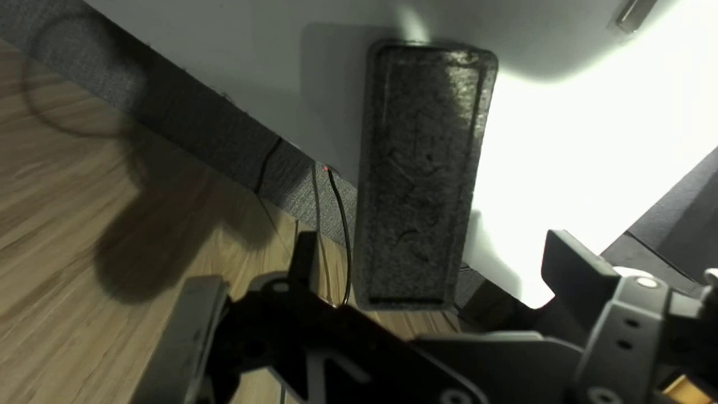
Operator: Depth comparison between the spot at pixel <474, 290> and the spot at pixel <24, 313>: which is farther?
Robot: The spot at pixel <474, 290>
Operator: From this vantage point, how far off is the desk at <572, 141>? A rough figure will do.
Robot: 21 centimeters
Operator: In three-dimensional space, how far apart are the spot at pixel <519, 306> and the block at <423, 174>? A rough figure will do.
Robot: 130 centimeters
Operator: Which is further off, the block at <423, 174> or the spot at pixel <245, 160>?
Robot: The spot at pixel <245, 160>
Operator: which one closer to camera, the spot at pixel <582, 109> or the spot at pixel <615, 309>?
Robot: The spot at pixel <615, 309>
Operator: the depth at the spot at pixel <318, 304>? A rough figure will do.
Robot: 10 centimeters
